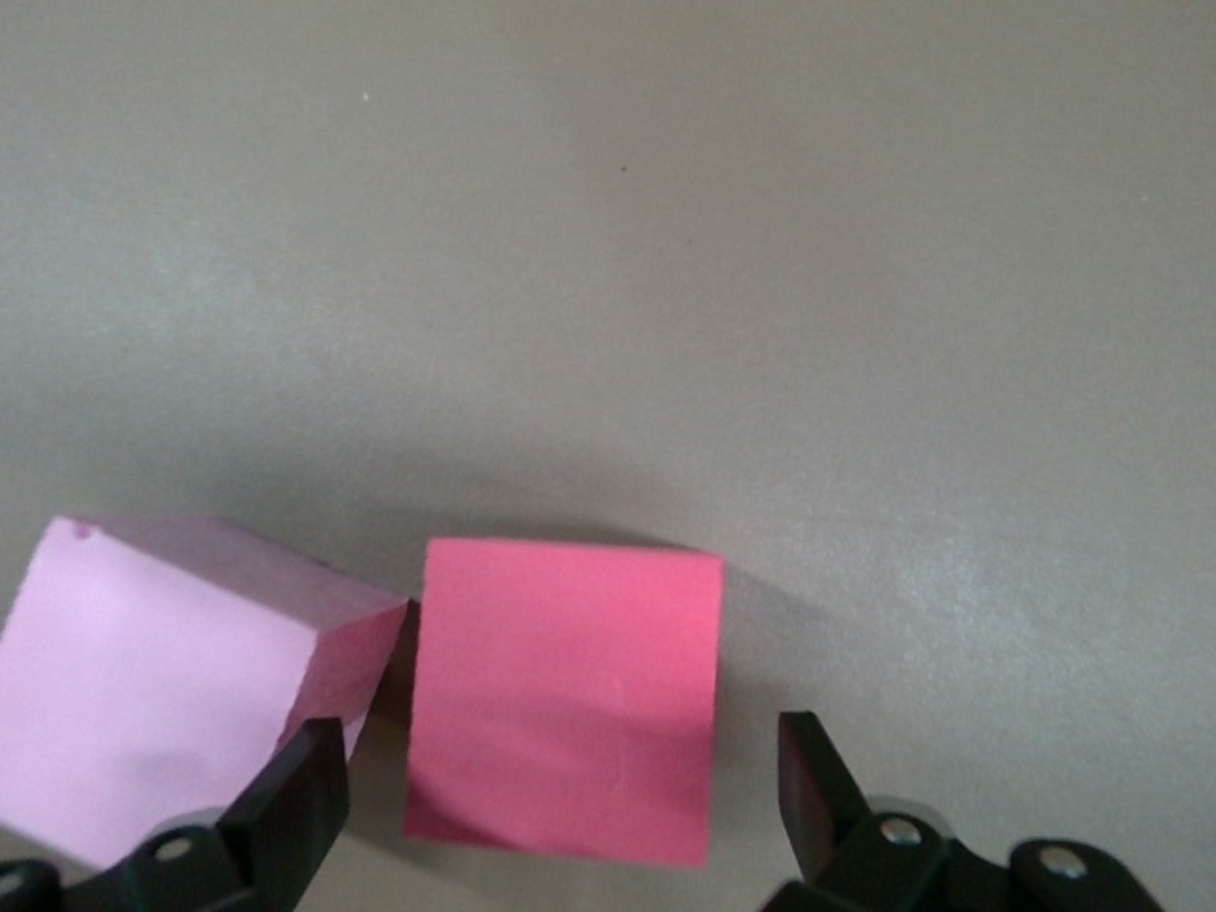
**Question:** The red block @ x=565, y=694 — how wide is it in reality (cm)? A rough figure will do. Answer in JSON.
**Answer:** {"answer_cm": 6}

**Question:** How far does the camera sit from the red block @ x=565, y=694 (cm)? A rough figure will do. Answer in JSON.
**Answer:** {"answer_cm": 14}

